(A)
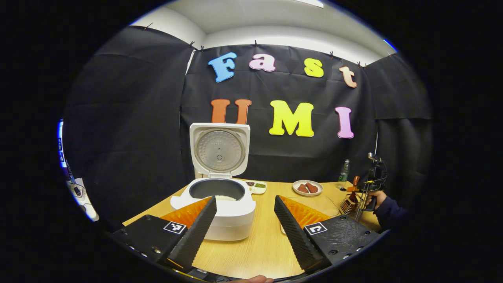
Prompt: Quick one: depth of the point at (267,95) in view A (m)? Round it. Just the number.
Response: 0.93

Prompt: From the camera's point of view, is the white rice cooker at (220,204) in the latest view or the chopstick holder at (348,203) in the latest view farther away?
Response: chopstick holder

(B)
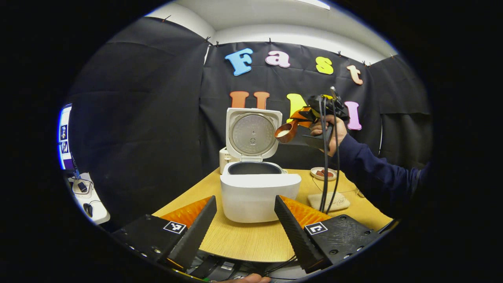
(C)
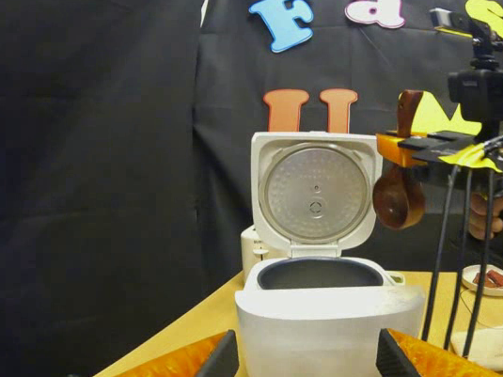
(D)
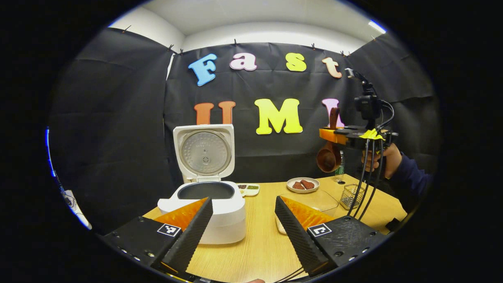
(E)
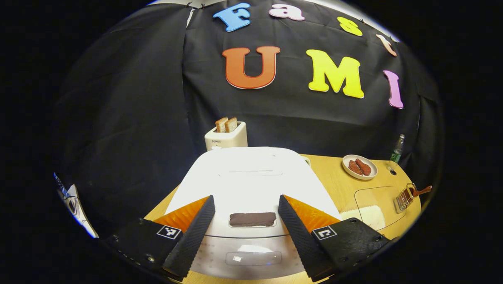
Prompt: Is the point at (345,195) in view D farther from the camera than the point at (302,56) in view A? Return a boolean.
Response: False

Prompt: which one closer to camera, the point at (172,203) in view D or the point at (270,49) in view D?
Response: point at (172,203) in view D

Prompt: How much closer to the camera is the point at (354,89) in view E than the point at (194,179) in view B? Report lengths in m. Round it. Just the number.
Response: 0.48

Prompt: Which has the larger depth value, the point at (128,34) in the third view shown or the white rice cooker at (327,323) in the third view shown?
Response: point at (128,34) in the third view shown

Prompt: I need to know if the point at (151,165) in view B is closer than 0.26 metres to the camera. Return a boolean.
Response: False

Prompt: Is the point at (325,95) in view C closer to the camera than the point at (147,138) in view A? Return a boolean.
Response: False

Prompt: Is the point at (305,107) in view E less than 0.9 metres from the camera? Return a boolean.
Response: True

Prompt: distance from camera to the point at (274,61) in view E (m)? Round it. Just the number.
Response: 0.58

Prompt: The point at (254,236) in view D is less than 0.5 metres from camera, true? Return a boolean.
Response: True

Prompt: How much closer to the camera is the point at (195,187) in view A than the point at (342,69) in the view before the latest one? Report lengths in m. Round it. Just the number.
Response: 0.51

